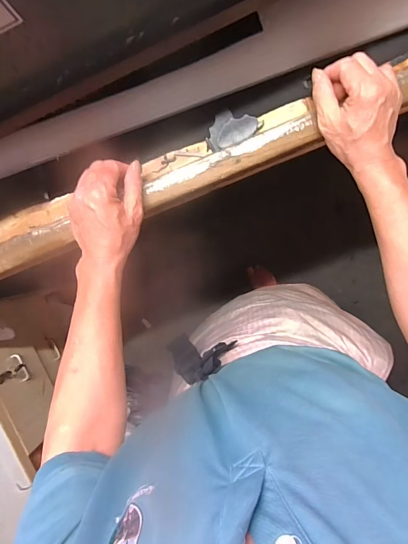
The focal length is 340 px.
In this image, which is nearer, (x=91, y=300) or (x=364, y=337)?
(x=91, y=300)

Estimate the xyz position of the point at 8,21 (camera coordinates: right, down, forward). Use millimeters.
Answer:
(-156, -200, 270)

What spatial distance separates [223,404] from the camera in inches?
13.13

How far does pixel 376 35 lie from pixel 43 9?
36.4 centimetres

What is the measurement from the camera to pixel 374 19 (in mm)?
398

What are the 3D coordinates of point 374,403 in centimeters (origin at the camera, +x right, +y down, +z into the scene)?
(14.7, 11.4, 29.2)

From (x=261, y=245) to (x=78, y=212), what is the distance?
1.149 metres

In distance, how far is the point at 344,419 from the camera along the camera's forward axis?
0.891 ft

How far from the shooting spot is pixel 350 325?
1.739ft

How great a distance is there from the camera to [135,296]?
1396mm

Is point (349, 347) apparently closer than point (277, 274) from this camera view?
Yes

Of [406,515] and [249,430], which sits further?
[249,430]

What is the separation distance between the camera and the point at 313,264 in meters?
1.406

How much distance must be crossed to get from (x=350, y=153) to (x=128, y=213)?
0.268m

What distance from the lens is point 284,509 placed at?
20.4 cm

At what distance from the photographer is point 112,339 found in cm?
39.5

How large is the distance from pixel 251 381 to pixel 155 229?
1120 mm

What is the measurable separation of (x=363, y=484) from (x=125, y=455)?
23.7 centimetres

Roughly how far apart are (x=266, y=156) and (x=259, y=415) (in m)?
0.300

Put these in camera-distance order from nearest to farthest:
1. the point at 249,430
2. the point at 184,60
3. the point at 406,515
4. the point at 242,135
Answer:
the point at 406,515 → the point at 249,430 → the point at 184,60 → the point at 242,135

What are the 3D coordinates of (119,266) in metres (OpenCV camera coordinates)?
(-0.102, -0.007, 0.408)

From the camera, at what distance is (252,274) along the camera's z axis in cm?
140.6

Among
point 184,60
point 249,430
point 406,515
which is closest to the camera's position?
point 406,515
